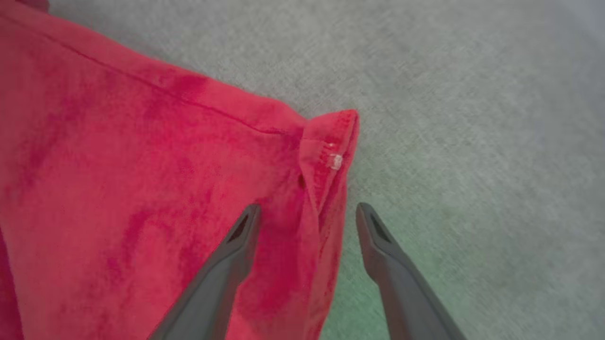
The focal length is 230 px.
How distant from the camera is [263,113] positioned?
0.357 ft

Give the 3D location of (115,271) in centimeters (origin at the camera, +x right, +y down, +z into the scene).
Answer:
(-8.3, 4.6, 10.1)

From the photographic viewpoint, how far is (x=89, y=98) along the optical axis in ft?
0.358

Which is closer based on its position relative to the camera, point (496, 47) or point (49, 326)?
point (49, 326)

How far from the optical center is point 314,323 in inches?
4.04

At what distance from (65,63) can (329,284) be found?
0.554 ft

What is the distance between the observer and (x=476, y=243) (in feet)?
0.373

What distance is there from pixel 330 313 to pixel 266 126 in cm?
9.3

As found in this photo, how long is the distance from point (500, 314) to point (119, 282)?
0.182 meters

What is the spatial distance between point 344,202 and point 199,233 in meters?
0.067

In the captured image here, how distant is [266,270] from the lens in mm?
103

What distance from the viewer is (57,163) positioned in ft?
0.344

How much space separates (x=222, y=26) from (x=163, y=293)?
13.3cm

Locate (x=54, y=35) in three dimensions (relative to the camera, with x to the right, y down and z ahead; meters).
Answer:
(-0.128, -0.069, 0.112)

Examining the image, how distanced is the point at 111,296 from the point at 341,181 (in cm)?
11.5

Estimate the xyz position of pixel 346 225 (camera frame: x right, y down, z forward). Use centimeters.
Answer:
(2.2, 2.7, 11.2)

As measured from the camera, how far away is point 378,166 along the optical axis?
115mm

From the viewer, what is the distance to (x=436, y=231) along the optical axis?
11.3 centimetres

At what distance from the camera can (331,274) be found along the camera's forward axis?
10.5 cm
